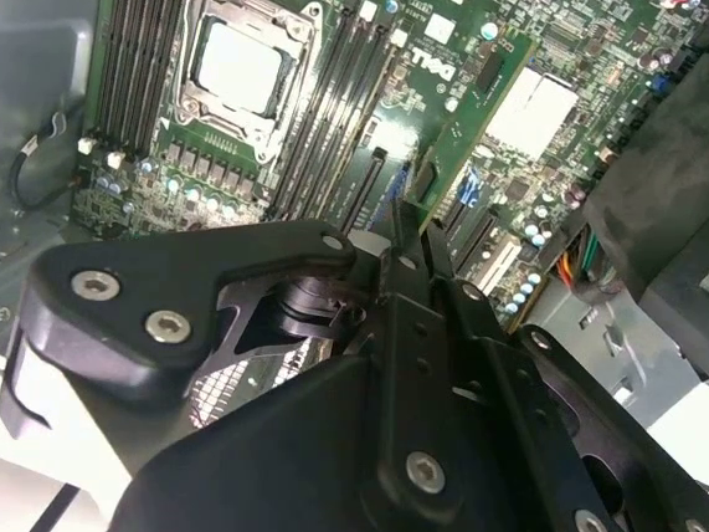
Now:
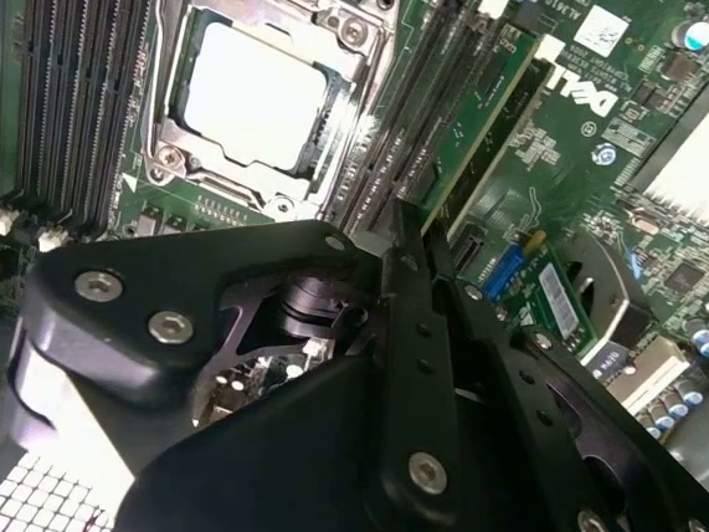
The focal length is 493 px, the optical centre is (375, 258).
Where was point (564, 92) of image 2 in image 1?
[423, 65]
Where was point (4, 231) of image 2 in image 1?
[87, 151]
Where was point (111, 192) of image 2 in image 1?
[152, 129]
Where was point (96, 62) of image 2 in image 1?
[148, 46]
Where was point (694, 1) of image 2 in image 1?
[490, 12]
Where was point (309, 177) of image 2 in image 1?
[274, 118]
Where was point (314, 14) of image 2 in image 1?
[274, 18]
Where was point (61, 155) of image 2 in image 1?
[124, 104]
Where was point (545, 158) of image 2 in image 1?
[417, 107]
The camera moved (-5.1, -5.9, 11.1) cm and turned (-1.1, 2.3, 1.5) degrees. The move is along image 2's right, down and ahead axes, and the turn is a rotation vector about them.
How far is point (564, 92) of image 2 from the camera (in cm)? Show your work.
Same point in image 1: (423, 65)
Lens distortion: small
Corrected for the turn = (423, 65) rotated by (1.1, -2.3, -1.5) degrees = (398, 54)
Disparity in x = 398 - 564 = -166 px
Pixels from centre = 398 - 375 = 23 px
Depth = (focal length × move right - pixels from centre × move ahead) / disparity = (493 × (-5.1) - 23 × 11.1) / (-166) = (-2514.3 - 255.3) / (-166) = -2769.6 / (-166) = 16.7 cm
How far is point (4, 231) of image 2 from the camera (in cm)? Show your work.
Same point in image 1: (87, 151)
Lens distortion: small
Corrected for the turn = (87, 151) rotated by (1.1, -2.3, -1.5) degrees = (56, 146)
Disparity in y = 146 - 231 = -85 px
Pixels from centre = 146 - 258 = -112 px
Depth = (focal length × move down - pixels from centre × move ahead) / disparity = (493 × (-5.9) - (-112) × 11.1) / (-85) = (-2908.7 - (-1243.2)) / (-85) = -1665.5 / (-85) = 19.6 cm
